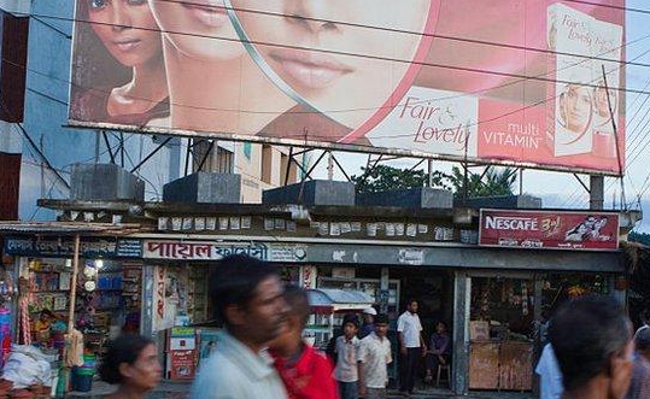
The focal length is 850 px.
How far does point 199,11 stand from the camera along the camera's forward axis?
17791mm

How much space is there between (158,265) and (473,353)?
232 inches

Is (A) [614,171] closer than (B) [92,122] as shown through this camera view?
No

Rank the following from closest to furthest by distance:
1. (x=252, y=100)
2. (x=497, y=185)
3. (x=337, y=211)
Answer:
(x=337, y=211) < (x=252, y=100) < (x=497, y=185)

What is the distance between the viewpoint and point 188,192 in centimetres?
1625

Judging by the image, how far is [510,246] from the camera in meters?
14.6

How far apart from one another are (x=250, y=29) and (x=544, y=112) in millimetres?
7112

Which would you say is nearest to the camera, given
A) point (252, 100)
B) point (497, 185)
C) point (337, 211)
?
point (337, 211)

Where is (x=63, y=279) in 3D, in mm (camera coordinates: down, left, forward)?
(1504, 4937, 16365)

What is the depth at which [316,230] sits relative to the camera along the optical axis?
15.3 m

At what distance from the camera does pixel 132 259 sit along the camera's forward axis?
1559 cm

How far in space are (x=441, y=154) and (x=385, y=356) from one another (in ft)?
26.9

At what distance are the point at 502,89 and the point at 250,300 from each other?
1755cm

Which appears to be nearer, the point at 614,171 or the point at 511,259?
the point at 511,259

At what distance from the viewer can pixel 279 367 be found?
3.71 m

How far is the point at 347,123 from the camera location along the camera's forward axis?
1831 centimetres

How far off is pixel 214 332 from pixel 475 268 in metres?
4.81

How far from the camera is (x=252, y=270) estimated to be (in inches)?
103

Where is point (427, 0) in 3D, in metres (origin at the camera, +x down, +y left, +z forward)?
(-4.54, -2.34, 19.16)

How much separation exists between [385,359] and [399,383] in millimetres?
3659

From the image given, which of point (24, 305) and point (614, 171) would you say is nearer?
point (24, 305)

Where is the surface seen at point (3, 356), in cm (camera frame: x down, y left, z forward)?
(239, 491, 1329)

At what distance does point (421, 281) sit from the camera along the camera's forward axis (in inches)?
681
